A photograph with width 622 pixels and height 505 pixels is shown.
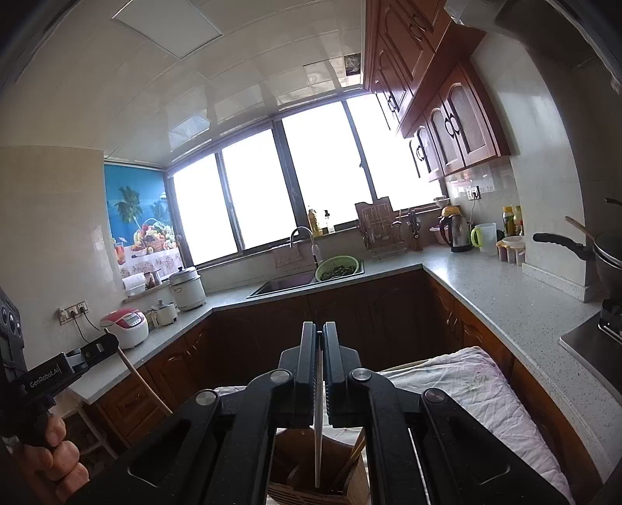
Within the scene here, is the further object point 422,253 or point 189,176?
point 189,176

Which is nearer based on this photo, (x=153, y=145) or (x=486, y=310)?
(x=486, y=310)

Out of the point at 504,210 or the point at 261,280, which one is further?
the point at 261,280

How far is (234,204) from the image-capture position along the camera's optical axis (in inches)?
86.93

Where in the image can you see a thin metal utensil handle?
(318,435)

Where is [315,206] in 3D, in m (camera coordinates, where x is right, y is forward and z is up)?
(-0.010, 2.080, 0.538)

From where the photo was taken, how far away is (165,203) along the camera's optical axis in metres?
2.136

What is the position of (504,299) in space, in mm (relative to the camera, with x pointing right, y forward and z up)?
(601, 587, -104)

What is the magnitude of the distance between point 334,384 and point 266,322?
152.5cm

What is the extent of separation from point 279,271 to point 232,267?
1.602ft

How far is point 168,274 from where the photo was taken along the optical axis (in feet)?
6.676

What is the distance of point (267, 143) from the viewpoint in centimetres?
203.6

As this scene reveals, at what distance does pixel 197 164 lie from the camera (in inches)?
85.16

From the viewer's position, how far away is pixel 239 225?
2243mm

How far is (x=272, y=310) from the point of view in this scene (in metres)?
1.498

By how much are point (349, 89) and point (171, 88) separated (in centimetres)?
151.3

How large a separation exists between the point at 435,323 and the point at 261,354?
1171 mm

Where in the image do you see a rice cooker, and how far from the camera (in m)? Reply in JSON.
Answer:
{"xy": [126, 326], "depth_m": 0.981}

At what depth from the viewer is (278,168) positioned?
6.797 feet
